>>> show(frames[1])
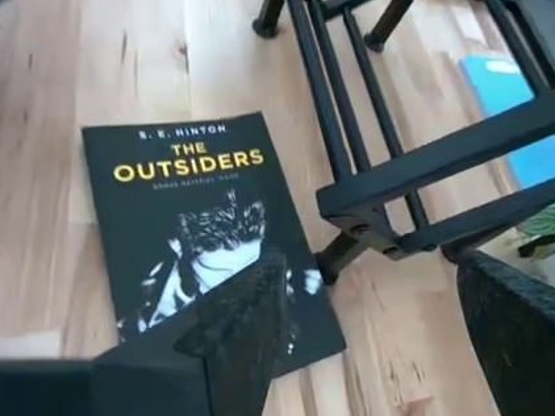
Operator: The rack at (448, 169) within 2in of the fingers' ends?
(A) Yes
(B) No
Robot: (B)
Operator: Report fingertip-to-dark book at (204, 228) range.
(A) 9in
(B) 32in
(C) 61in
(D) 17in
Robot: (A)
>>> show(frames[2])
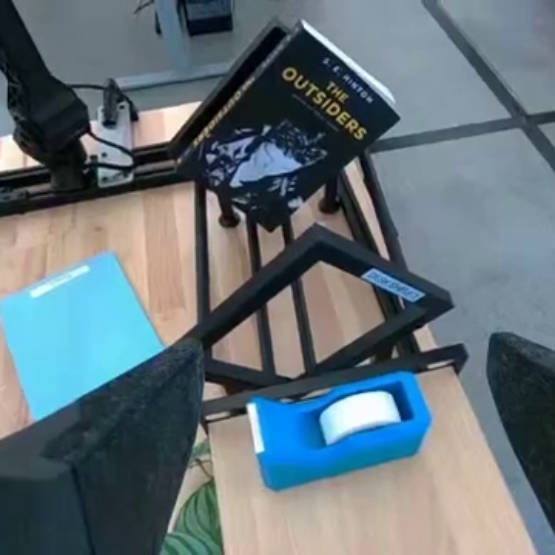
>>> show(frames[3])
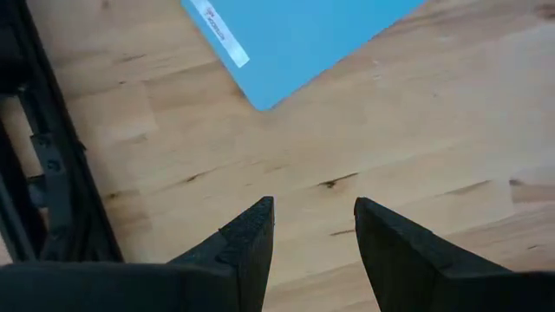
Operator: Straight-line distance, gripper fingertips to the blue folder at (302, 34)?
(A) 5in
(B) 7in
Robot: (B)
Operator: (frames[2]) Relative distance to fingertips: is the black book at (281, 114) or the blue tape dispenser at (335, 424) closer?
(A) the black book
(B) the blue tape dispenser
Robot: (B)
